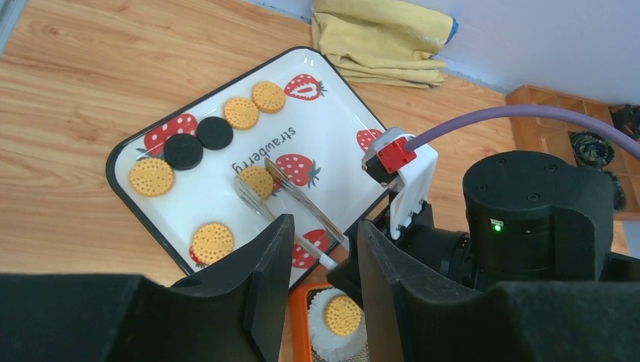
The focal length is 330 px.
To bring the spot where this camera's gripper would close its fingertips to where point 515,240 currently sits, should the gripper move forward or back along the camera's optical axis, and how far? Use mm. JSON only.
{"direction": "forward", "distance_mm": 26}

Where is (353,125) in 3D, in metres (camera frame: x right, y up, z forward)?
(0.044, 0.093, 0.518)

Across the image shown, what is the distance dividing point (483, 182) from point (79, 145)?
16.70 inches

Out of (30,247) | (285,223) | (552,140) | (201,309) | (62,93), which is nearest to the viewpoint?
(201,309)

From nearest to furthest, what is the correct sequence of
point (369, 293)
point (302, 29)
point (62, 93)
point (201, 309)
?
point (201, 309), point (369, 293), point (62, 93), point (302, 29)

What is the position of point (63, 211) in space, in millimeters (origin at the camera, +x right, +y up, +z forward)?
(-286, -30, 351)

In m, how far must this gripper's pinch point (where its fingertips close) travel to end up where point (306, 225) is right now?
0.298

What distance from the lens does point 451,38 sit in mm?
586

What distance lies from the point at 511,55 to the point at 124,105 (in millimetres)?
657

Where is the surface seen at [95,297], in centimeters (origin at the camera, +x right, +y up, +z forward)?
(-2.3, -1.1, 3.2)

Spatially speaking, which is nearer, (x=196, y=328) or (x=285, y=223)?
(x=196, y=328)

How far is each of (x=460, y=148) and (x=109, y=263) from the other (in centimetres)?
55.9

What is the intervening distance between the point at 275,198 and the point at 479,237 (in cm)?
29.5

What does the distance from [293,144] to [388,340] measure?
41.6cm

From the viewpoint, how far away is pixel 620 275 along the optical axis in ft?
0.654

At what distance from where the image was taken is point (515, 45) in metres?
0.589

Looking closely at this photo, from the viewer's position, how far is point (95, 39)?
1.367 ft

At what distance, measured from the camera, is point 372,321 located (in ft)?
0.321

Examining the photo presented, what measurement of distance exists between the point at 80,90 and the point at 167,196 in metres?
0.169

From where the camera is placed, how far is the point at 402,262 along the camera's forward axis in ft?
0.302

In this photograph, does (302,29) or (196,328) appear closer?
(196,328)

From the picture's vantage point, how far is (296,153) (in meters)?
0.471

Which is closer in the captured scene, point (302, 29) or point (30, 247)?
point (30, 247)

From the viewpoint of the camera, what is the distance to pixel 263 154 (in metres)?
0.452

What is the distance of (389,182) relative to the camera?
0.246 meters

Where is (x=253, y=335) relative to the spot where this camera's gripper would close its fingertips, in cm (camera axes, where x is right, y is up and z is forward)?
(-1.5, -1.5, -7.7)

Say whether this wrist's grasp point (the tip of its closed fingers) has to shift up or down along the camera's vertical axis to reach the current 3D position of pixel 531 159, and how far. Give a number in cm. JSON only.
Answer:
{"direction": "up", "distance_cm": 3.3}
